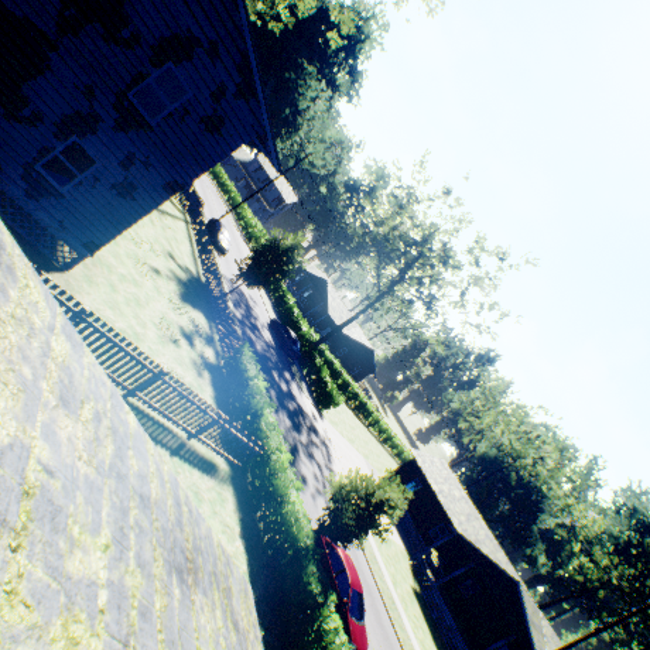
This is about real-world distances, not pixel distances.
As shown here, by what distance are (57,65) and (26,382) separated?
13.3 m

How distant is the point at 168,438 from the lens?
49.1 feet

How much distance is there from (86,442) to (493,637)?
4415 cm

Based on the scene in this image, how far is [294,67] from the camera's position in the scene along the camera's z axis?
150 ft

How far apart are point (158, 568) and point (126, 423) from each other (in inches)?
39.6

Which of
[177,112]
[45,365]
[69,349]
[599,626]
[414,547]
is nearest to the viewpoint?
[45,365]

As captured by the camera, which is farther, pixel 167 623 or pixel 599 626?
pixel 599 626

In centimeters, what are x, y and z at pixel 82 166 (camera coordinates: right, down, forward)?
(-808, -527, 1451)

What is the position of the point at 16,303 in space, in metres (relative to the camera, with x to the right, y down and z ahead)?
(-1.57, -0.11, 2.19)

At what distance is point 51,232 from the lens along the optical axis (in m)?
14.2

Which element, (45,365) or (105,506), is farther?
(105,506)

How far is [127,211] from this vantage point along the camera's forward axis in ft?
47.7

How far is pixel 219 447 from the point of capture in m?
17.1

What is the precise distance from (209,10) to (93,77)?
12.0 feet

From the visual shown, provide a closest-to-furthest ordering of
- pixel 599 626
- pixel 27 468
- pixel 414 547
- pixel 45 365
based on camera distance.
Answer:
pixel 27 468 < pixel 45 365 < pixel 599 626 < pixel 414 547

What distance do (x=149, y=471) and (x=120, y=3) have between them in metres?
13.0

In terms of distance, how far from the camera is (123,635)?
2180 millimetres

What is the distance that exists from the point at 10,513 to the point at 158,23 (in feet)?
45.7

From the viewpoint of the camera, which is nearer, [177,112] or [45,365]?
[45,365]

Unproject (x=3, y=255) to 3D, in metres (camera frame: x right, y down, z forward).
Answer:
(-1.66, -0.36, 2.22)

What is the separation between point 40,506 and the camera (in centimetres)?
184

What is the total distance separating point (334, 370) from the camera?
186ft

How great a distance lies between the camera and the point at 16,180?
1289 cm
